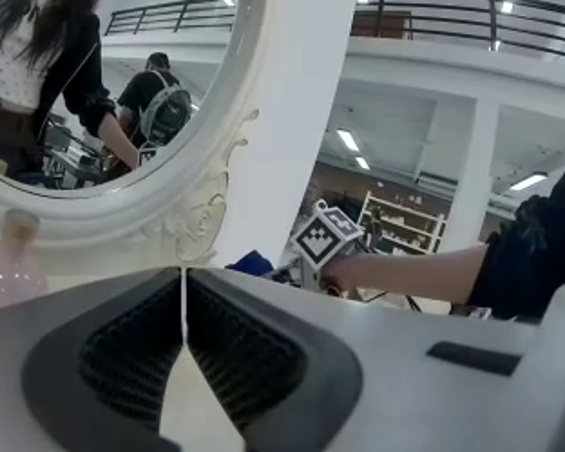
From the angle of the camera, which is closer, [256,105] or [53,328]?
[53,328]

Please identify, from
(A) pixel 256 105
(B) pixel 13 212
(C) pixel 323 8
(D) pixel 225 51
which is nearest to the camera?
(B) pixel 13 212

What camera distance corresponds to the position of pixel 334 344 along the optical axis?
0.071 metres

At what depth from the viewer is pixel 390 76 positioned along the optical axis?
258.7cm

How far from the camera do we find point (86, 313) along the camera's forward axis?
66mm

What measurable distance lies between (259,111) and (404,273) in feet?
1.172

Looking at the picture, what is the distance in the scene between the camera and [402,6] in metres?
2.587

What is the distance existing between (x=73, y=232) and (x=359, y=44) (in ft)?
10.641

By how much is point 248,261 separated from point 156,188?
0.250 meters

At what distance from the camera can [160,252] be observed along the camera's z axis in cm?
41.0

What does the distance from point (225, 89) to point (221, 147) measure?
0.097 meters

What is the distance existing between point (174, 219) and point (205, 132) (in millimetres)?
146

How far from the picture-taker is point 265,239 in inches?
31.76

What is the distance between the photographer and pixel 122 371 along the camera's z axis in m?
0.074

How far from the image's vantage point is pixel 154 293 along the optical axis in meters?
0.088

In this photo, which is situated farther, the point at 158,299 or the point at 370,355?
the point at 158,299

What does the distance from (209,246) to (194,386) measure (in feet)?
0.778

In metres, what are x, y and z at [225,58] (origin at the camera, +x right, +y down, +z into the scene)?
(-0.083, -0.275, 0.390)

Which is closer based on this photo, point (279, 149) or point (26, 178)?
point (26, 178)

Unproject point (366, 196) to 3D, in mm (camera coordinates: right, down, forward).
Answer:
(1844, -593, 6216)

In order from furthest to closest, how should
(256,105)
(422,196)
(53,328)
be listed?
1. (422,196)
2. (256,105)
3. (53,328)

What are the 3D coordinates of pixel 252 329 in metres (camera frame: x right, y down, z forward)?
(-0.007, 0.030, 0.081)

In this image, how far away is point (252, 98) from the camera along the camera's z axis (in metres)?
0.441
